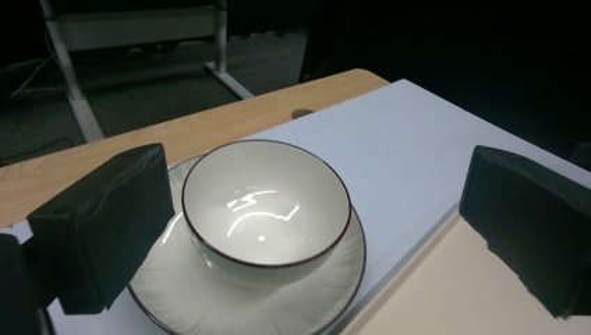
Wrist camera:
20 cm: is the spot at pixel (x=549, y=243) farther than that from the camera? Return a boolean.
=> false
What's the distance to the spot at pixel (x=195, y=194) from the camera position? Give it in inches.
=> about 8.3 in
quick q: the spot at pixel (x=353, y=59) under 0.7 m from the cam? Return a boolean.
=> false
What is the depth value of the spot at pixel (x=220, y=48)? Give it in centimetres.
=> about 172.1 cm
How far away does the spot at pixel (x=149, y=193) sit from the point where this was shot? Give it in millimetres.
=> about 76 mm
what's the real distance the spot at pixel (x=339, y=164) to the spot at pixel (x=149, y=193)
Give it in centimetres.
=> about 29.8 cm
